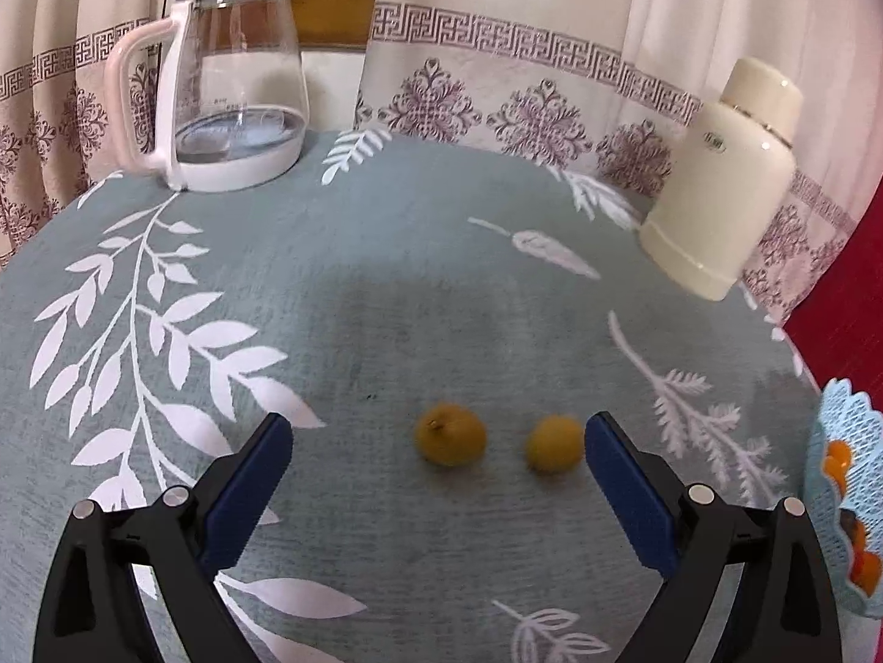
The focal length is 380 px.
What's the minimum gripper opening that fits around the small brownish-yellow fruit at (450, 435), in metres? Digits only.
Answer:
0.029
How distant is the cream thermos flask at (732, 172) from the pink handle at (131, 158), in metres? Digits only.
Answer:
0.510
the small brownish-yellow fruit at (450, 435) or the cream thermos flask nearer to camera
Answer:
small brownish-yellow fruit
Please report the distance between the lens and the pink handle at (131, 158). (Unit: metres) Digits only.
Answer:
0.208
